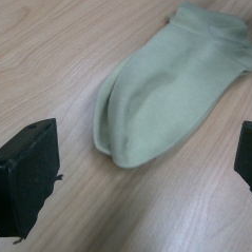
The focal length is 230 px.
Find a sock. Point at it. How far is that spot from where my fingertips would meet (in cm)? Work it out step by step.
Where the fingertips would meet: pixel (146, 140), depth ≈ 11.4 cm
Sock: pixel (167, 98), depth ≈ 17.7 cm
Ahead = object depth - fingertip depth = 17.7 - 11.4 = 6.3 cm
Right of the fingertips ≈ 2.2 cm
Down from the fingertips ≈ -2.8 cm
Total distance = √(ahead² + right² + down²) = √(6.3² + 2.2² + (-2.8)²) = 7.2 cm
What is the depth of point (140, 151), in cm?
15.3
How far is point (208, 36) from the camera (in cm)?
21.7
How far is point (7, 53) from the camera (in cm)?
17.8
